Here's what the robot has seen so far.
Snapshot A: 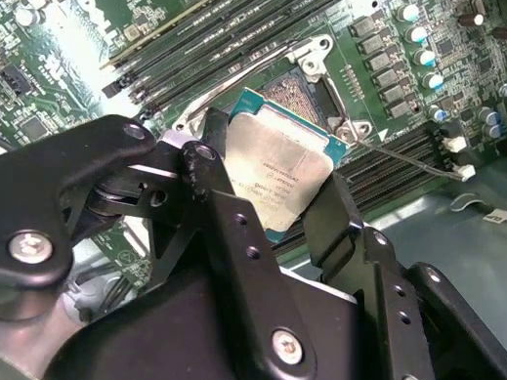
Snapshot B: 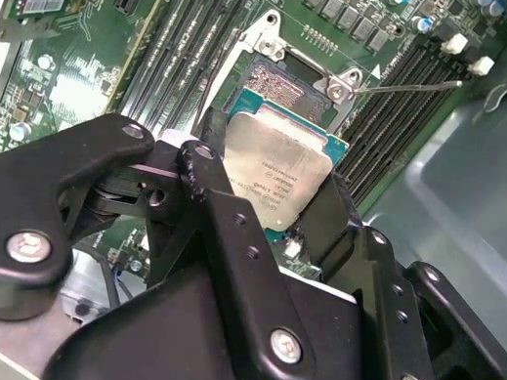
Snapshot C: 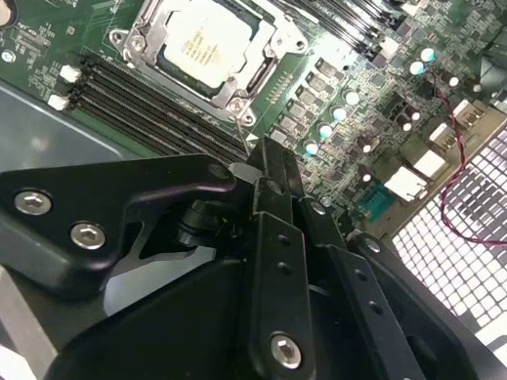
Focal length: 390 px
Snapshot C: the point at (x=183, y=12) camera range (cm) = 21.7
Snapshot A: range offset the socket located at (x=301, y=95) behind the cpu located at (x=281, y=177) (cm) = 7.5
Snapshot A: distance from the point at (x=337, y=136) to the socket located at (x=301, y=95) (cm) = 3.3
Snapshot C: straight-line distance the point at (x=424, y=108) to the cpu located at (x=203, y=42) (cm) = 14.9
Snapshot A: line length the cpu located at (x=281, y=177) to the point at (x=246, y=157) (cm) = 1.6
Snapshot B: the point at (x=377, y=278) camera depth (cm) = 9.6
